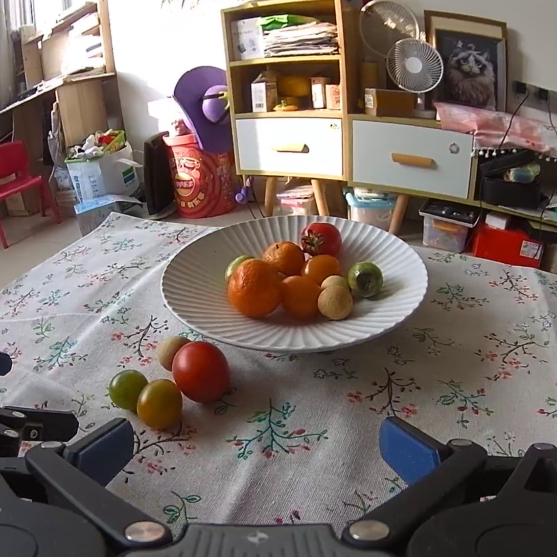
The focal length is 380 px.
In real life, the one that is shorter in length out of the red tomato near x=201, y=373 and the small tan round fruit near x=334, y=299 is the small tan round fruit.
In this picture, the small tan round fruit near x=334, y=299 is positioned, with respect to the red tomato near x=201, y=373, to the right.
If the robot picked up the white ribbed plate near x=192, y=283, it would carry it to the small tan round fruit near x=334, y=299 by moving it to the right in the frame.
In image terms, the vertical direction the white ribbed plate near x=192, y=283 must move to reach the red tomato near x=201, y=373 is down.
